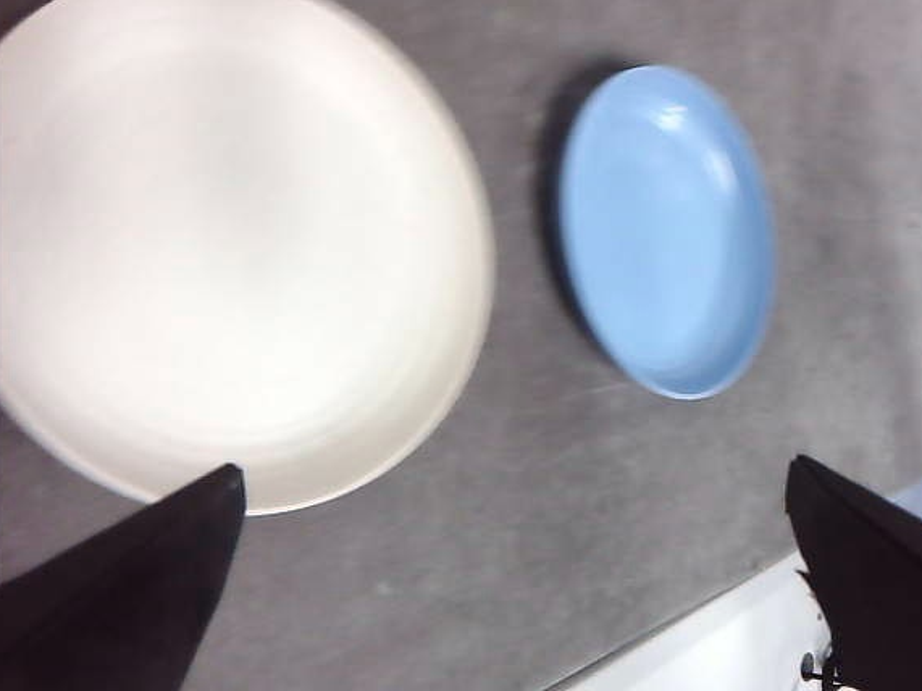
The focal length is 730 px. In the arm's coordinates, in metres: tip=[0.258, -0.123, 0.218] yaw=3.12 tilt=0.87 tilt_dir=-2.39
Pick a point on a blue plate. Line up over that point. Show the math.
Blue plate: pixel (669, 233)
Going straight down, the gripper lands at: (186, 472)
Offset right in the image ≈ 0.275 m
Offset up in the image ≈ 0.142 m
Image right, in the arm's axes = (cos(yaw), sin(yaw)) = (cos(3.12), sin(3.12)) = (-1.000, 0.022)
Image up, in the arm's axes = (-sin(yaw), cos(yaw)) = (-0.022, -1.000)
Move = offset right * image right + offset up * image up = 0.275 * (-1.000, 0.022) + 0.142 * (-0.022, -1.000) = (-0.278, -0.136) m
New position = tip + move = (0.258, -0.123) + (-0.278, -0.136) = (-0.020, -0.259) m
Length of the move = sqrt((-0.278)^2 + (-0.136)^2) = 0.309 m
Lined up already (within 0.02 m)? 0.309 >= 0.02, so no
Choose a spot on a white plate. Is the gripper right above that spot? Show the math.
White plate: pixel (217, 221)
Going straight down, the gripper lands at: (186, 472)
Offset right in the image ≈ 0.003 m
Offset up in the image ≈ 0.095 m
Image right, in the arm's axes = (cos(yaw), sin(yaw)) = (cos(3.12), sin(3.12)) = (-1.000, 0.022)
Image up, in the arm's axes = (-sin(yaw), cos(yaw)) = (-0.022, -1.000)
Move = offset right * image right + offset up * image up = 0.003 * (-1.000, 0.022) + 0.095 * (-0.022, -1.000) = (-0.005, -0.095) m
New position = tip + move = (0.258, -0.123) + (-0.005, -0.095) = (0.253, -0.218) m
Length of the move = sqrt((-0.005)^2 + (-0.095)^2) = 0.095 m
Lined up (within 0.02 m)? 0.095 >= 0.02, so no
